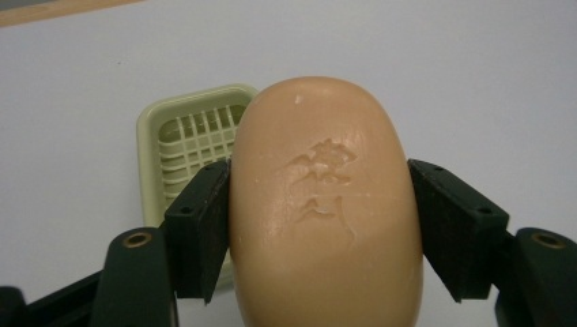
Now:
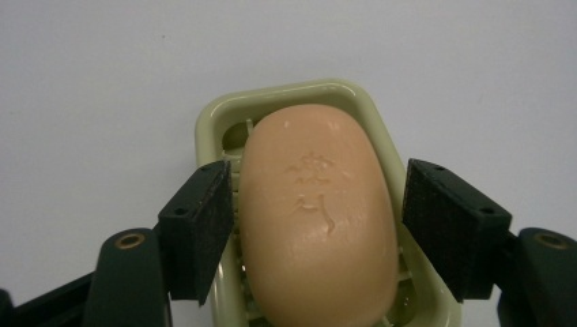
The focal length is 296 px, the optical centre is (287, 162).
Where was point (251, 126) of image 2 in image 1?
[180, 122]
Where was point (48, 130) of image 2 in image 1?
[31, 138]
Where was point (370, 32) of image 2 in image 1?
[280, 48]
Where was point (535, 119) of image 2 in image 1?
[398, 103]
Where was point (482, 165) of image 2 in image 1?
hidden
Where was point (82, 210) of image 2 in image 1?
[59, 191]
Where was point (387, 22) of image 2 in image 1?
[294, 40]
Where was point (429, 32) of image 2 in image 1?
[326, 45]
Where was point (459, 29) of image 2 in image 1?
[349, 41]
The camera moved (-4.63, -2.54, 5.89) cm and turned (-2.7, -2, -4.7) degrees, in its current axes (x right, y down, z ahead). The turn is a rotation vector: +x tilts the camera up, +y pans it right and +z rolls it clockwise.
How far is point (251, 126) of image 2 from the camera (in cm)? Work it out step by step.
Match in image 1: (180, 122)
Lens distortion: small
With the camera's turn undone = (180, 122) rotated by (2.7, 2, 4.7) degrees = (195, 100)
Shift in x = 195 - 251 = -56 px
Pixels from centre = 195 - 287 = -92 px
Depth = (focal length * move right - pixels from centre * move ahead) / shift = (296 * (-4.63) - (-92) * 5.89) / (-56) = (-1370.48 - (-541.88)) / (-56) = -828.6 / (-56) = 14.8 cm
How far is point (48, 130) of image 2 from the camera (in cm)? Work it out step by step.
Match in image 1: (31, 138)
Lens distortion: small
With the camera's turn undone = (31, 138) rotated by (2.7, 2, 4.7) degrees = (50, 105)
Shift in y = 105 - 130 = -25 px
Pixels from centre = 105 - 162 = -57 px
Depth = (focal length * move down - pixels from centre * move ahead) / shift = (296 * (-2.54) - (-57) * 5.89) / (-25) = (-751.84 - (-335.73)) / (-25) = -416.11 / (-25) = 16.6 cm
